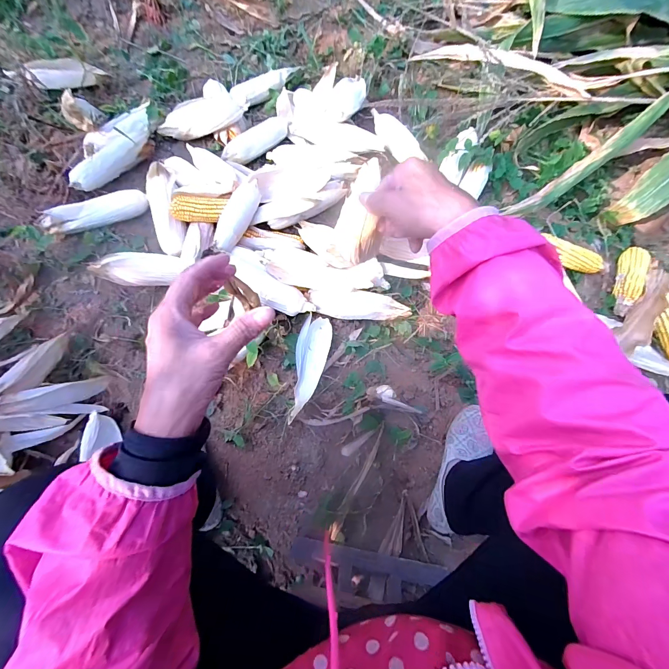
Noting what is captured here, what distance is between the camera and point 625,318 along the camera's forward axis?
2.292 ft

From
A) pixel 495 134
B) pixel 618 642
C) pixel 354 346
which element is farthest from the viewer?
pixel 495 134

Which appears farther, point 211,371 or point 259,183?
point 259,183

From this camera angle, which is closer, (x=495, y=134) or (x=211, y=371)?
(x=211, y=371)

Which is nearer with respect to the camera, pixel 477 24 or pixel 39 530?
pixel 39 530

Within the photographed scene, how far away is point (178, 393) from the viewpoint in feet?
0.759

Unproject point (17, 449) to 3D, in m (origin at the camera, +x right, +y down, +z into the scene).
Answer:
(-0.575, 0.209, 0.600)

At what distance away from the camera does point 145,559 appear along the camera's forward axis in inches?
8.77

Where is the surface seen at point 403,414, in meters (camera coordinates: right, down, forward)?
(0.140, 0.162, 0.669)

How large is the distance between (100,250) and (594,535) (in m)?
0.968

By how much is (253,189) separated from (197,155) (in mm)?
212

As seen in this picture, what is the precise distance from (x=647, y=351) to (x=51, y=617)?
102.1 cm

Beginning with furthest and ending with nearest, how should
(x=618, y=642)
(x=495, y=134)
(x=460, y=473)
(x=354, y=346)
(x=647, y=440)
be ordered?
(x=495, y=134)
(x=354, y=346)
(x=460, y=473)
(x=647, y=440)
(x=618, y=642)

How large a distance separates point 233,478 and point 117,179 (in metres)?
0.757

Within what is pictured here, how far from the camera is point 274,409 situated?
692mm

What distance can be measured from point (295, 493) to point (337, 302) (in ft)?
1.284

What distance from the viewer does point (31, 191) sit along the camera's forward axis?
785mm

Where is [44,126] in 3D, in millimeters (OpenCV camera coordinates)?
(-705, -505, 804)

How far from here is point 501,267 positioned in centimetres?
25.1

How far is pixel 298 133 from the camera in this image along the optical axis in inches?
34.17

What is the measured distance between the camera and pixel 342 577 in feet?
1.855

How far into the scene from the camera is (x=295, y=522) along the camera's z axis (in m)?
0.620

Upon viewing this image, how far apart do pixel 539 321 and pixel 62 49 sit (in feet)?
4.599
